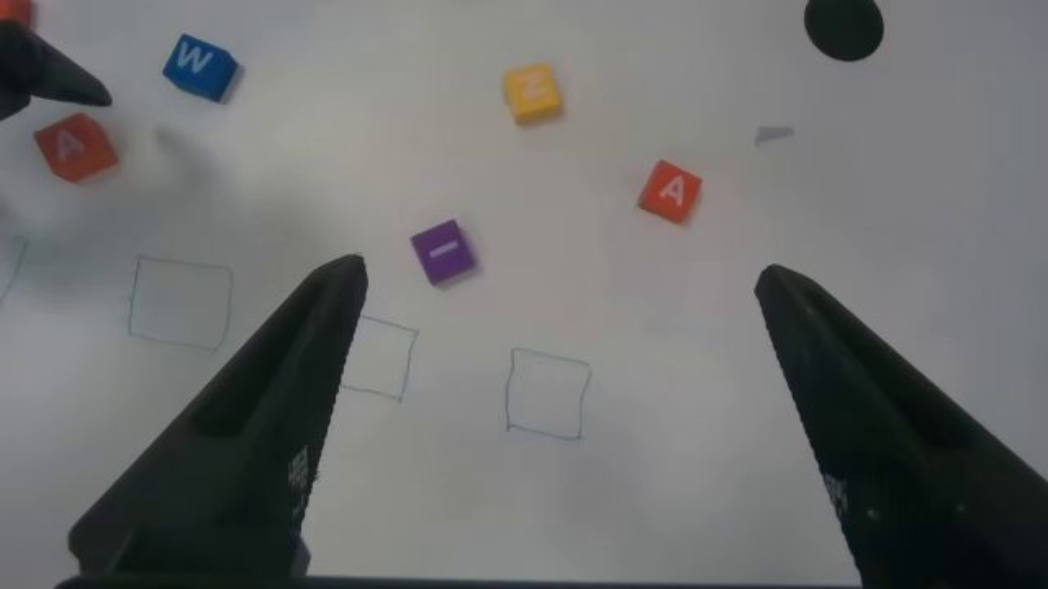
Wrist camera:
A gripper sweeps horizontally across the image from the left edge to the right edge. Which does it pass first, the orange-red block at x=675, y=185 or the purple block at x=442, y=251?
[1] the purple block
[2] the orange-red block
1
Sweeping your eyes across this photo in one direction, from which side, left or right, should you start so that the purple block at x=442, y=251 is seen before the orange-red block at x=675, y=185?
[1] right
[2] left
2
